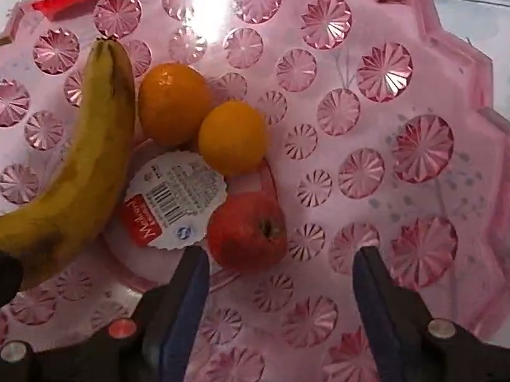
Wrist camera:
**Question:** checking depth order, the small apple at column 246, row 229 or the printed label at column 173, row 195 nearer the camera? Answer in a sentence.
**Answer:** The small apple is nearer the lens.

